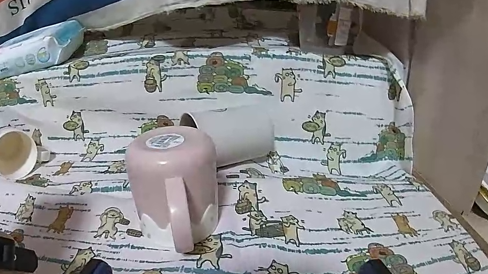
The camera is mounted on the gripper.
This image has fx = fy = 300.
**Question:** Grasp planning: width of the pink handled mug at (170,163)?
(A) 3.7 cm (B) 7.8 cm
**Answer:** B

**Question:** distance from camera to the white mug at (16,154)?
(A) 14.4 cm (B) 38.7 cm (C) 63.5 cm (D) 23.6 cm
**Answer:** B

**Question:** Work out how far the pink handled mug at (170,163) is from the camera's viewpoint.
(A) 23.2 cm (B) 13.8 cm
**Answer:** A

